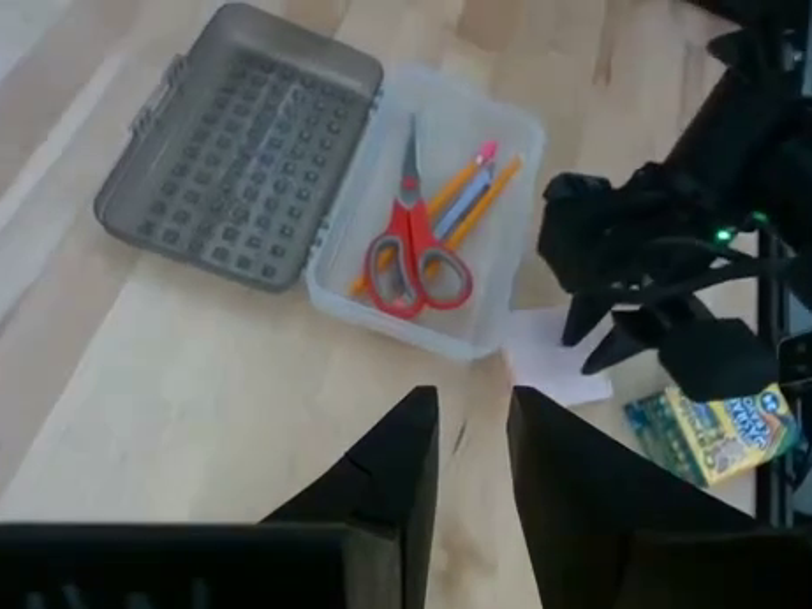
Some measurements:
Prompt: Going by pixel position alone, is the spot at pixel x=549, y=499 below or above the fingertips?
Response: below

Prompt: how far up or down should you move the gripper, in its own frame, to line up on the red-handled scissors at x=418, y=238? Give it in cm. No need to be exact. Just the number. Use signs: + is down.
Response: 3

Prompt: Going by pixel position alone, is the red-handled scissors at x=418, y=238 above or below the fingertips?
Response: above

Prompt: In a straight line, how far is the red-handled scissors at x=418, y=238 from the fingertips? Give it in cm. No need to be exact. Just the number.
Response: 33

